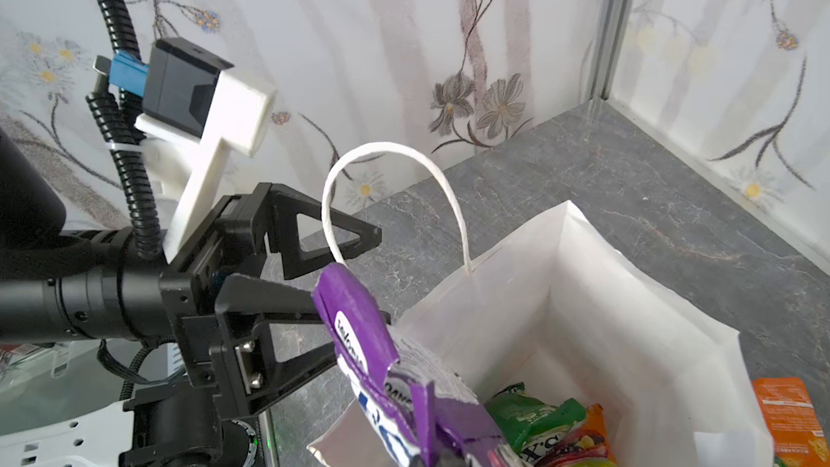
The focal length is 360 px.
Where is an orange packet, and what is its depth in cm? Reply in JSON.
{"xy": [801, 447], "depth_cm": 34.7}
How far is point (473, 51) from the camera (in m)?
0.570
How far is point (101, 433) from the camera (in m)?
0.319
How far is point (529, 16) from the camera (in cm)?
56.7
